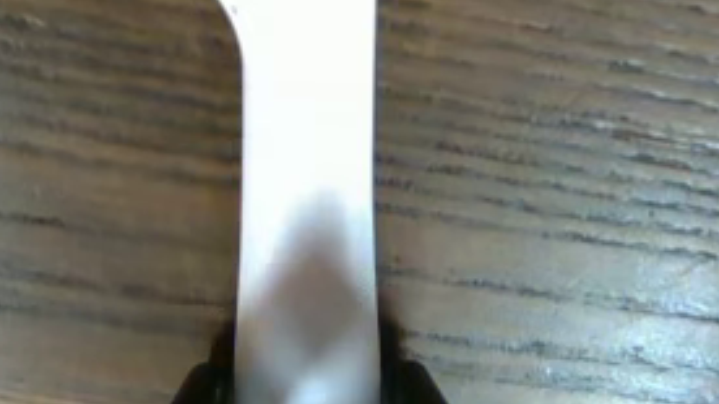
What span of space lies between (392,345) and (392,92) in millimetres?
31

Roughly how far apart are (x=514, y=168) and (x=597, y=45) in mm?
15

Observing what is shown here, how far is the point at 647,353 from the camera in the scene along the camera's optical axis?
0.331ft

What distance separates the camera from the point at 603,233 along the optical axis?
0.093 m

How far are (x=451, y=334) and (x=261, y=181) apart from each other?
0.094 ft

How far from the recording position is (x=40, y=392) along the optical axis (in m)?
0.098

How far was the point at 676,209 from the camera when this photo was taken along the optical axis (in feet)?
0.301

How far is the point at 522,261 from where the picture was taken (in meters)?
0.094

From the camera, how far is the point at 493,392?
0.335 feet

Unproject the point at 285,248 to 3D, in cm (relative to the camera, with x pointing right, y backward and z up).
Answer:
(-0.8, -9.0, -0.5)

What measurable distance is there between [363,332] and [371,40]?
33 millimetres

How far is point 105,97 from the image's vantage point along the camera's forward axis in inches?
3.21

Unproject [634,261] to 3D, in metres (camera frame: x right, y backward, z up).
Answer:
(0.030, -0.095, -0.006)

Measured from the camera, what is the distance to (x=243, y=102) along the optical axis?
0.271ft

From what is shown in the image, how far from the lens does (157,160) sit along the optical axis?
0.085m

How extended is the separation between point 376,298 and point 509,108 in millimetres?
26

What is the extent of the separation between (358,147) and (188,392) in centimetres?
3.0

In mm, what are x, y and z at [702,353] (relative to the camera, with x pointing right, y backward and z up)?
(39, -101, -17)
